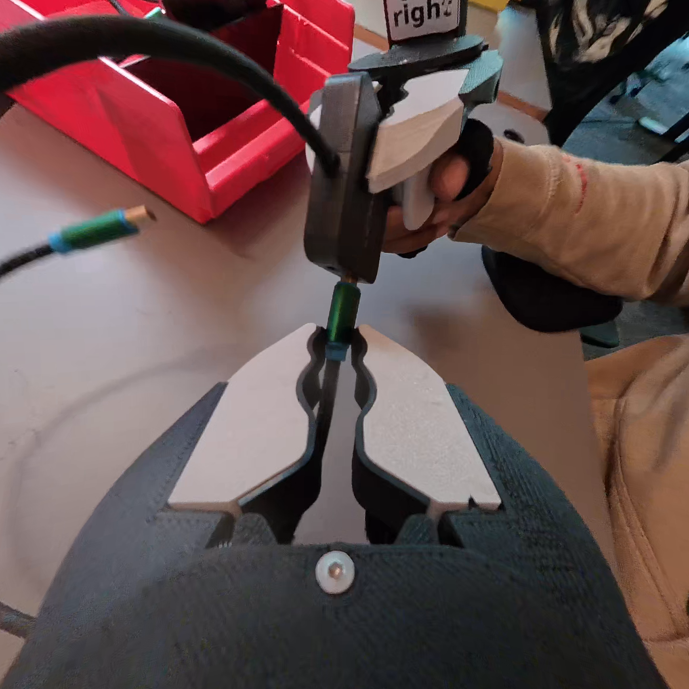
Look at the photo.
Comparing how far the spot at pixel column 450, row 107 and the spot at pixel column 280, row 32 are from the camera, the farther is the spot at pixel column 280, row 32.
Depth-wise, of the spot at pixel column 263, row 505 and the spot at pixel column 46, row 576, the nearer is the spot at pixel column 263, row 505.
The 3D distance between the spot at pixel column 289, row 539 and the spot at pixel column 450, row 107 comes to 9.3 inches.
The vector from the spot at pixel column 280, row 32 to the spot at pixel column 263, row 505 has a length of 16.1 inches.
